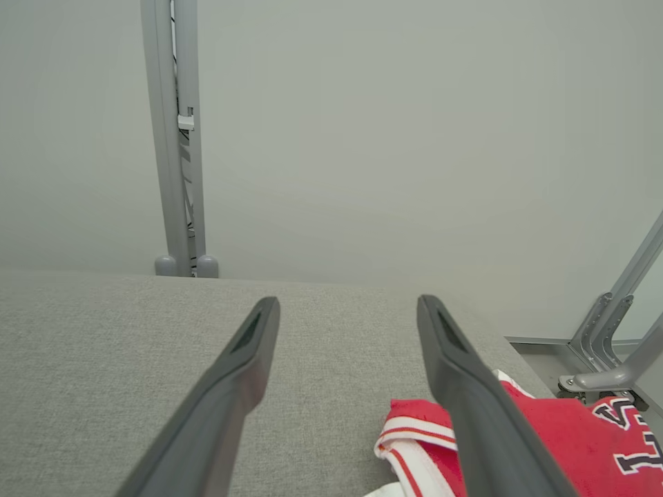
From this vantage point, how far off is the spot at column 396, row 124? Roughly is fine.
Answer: roughly 0.55 meters
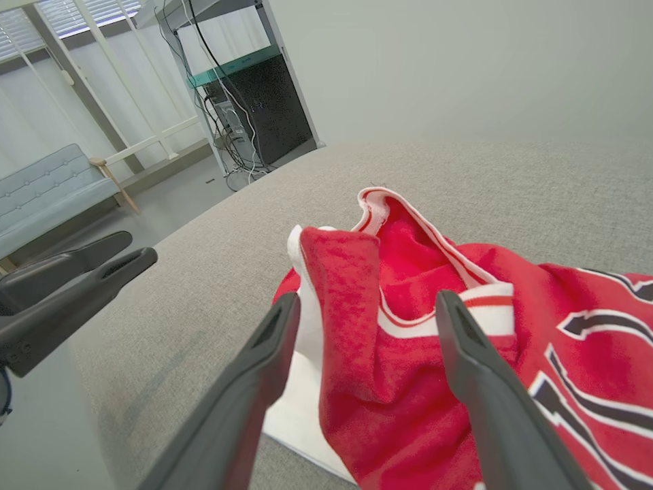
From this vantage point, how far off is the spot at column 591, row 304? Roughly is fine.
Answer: roughly 0.12 meters
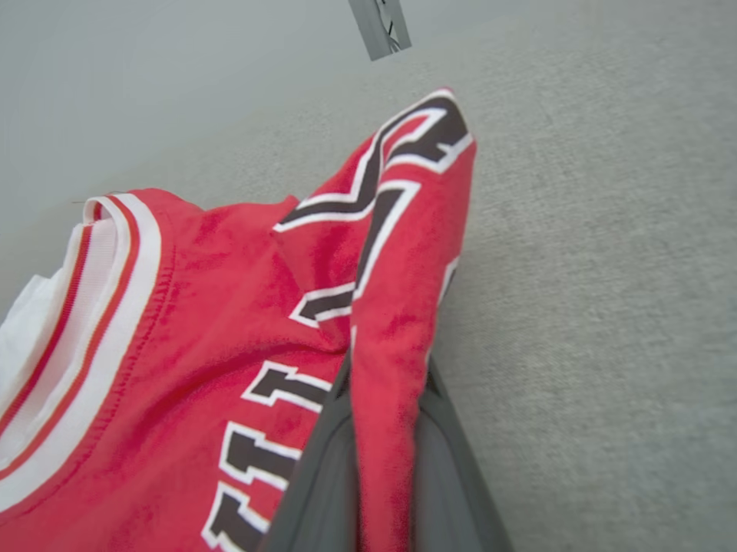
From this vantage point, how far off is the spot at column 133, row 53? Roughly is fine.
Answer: roughly 0.57 meters
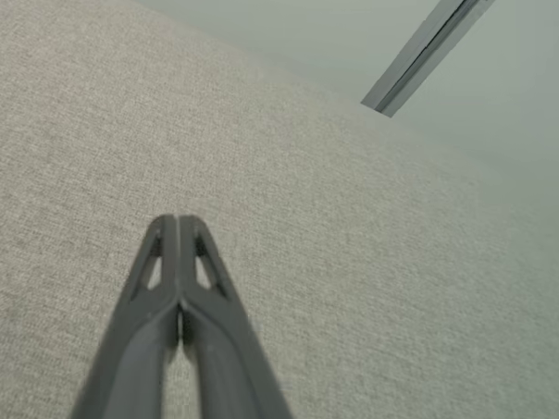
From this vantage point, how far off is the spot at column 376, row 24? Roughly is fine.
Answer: roughly 0.66 meters
